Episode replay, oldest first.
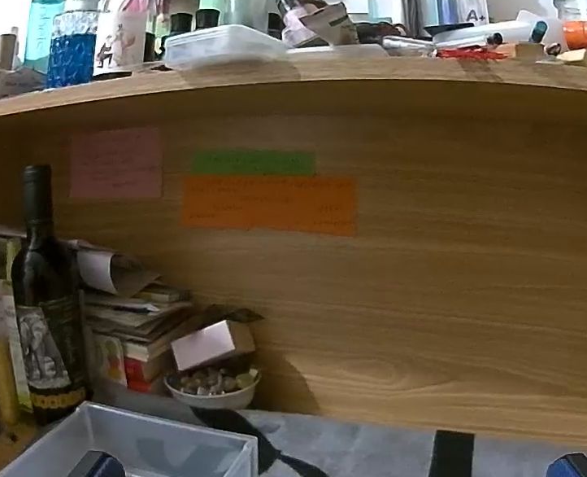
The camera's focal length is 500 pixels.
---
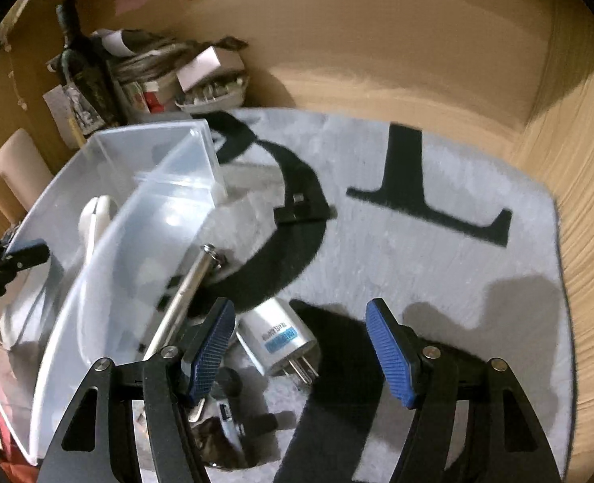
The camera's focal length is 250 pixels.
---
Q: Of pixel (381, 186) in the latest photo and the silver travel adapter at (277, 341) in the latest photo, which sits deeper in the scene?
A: Pixel (381, 186) in the latest photo is further.
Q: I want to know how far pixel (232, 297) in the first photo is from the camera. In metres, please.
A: Pixel (232, 297) in the first photo sits about 0.594 m away.
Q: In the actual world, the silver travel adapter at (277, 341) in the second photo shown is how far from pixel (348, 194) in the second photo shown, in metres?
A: Roughly 0.145 m in a straight line.
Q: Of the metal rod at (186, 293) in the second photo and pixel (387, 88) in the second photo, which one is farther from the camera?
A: Farther: pixel (387, 88) in the second photo
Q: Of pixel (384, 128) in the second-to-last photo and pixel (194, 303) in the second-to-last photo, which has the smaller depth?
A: That would be pixel (384, 128) in the second-to-last photo.
